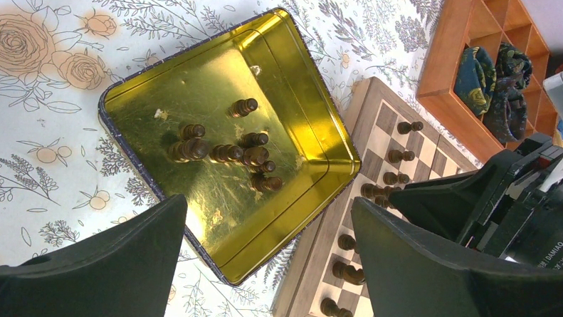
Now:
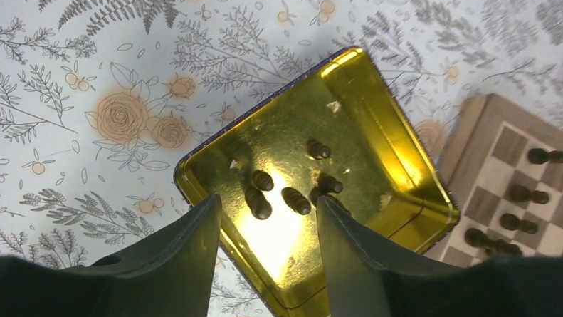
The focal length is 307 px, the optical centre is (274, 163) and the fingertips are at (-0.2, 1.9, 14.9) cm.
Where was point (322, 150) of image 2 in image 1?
[250, 103]
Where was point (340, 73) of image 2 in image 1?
[261, 40]
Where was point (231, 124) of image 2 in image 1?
[157, 63]
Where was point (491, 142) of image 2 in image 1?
[375, 114]
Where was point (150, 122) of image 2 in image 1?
[57, 56]
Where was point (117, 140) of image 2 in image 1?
[8, 71]
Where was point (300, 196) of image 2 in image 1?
[229, 145]
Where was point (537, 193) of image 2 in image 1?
[407, 152]
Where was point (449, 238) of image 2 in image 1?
[350, 193]
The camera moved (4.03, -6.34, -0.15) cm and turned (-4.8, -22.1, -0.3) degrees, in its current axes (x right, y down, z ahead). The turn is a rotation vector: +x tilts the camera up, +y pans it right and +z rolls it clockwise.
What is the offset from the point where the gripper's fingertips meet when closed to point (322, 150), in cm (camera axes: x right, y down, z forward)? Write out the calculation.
Same point in image 1: (250, 103)
Lens distortion: small
Without the rotation = (250, 103) rotated by (4.8, 22.1, 0.3) degrees = (373, 72)
Parallax in y = 72 - 150 = -78 px
Pixels from centre = 72 - 163 = -91 px
Depth = (focal length × move down - pixels from centre × move ahead) / parallax = (307 × (-6.34) - (-91) × (-0.15)) / (-78) = (-1946.38 - 13.65) / (-78) = -1960.03 / (-78) = 25.1 cm
Right of the camera = (x - centre x) × depth / focal length = (322 - 274) × 25.1 / 307 = 3.9 cm
Down from the camera = (y - centre y) × depth / focal length = (150 - 163) × 25.1 / 307 = -1.1 cm
From the fingertips = (right, down, depth) - fingertips = (3.9, -1.1, 25.1) - (-0.2, 1.9, 14.9) = (4.1, -3.0, 10.2) cm
Would closing now pinch that exact spot? no
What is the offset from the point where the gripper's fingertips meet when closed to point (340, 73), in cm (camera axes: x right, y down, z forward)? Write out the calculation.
Same point in image 1: (261, 40)
Lens distortion: small
Without the rotation = (261, 40) rotated by (4.8, 22.1, 0.3) degrees = (387, 0)
Parallax in y = 0 - 73 = -73 px
Pixels from centre = 0 - 163 = -163 px
Depth = (focal length × move down - pixels from centre × move ahead) / parallax = (307 × (-6.34) - (-163) × (-0.15)) / (-73) = (-1946.38 - 24.45) / (-73) = -1970.83 / (-73) = 27.0 cm
Right of the camera = (x - centre x) × depth / focal length = (340 - 274) × 27.0 / 307 = 5.8 cm
Down from the camera = (y - centre y) × depth / focal length = (73 - 163) × 27.0 / 307 = -7.9 cm
From the fingertips = (right, down, depth) - fingertips = (5.8, -7.9, 27.0) - (-0.2, 1.9, 14.9) = (6.0, -9.8, 12.1) cm
Would closing now pinch that exact spot? no
